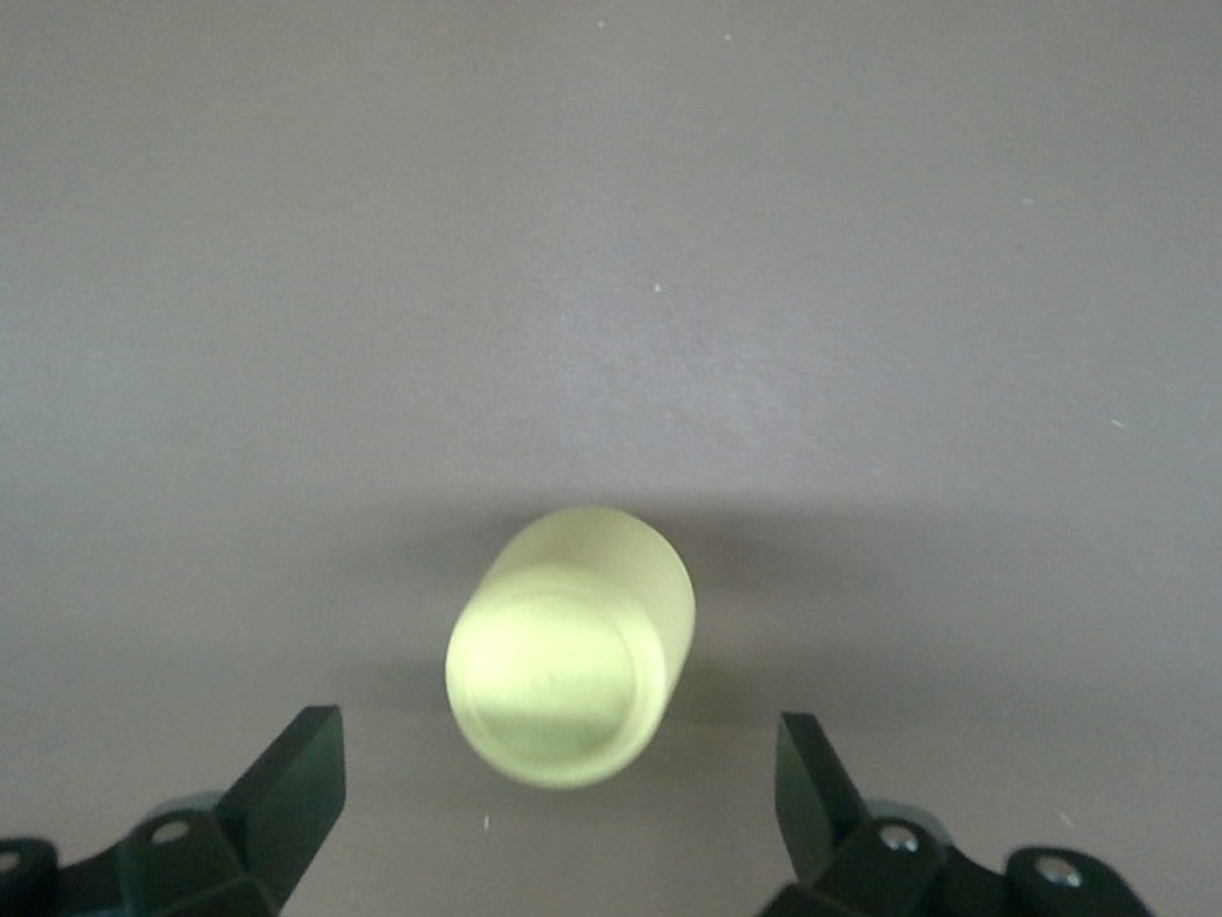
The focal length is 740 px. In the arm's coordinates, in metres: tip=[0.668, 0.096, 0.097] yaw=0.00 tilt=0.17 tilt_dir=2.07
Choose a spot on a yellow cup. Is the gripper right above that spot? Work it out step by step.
Yellow cup: at (568, 646)
Spot straight below the gripper: (576, 707)
Gap right in the image ≈ -0.001 m
Gap up in the image ≈ 0.015 m
Image right, in the arm's axes = (cos(yaw), sin(yaw)) = (cos(0.00), sin(0.00)) = (1.000, 0.000)
Image up, in the arm's axes = (-sin(yaw), cos(yaw)) = (0.000, 1.000)
Move = gap right · image right + gap up · image up = -0.001 · (1.000, 0.000) + 0.015 · (0.000, 1.000) = (-0.001, 0.015) m
Goal = tip + move = (0.668, 0.096) + (-0.001, 0.015) = (0.667, 0.111) m
Length of the move = √((-0.001)² + 0.015²) = 0.015 m
Lined up (within 0.02 m)? 0.015 < 0.02, so yes
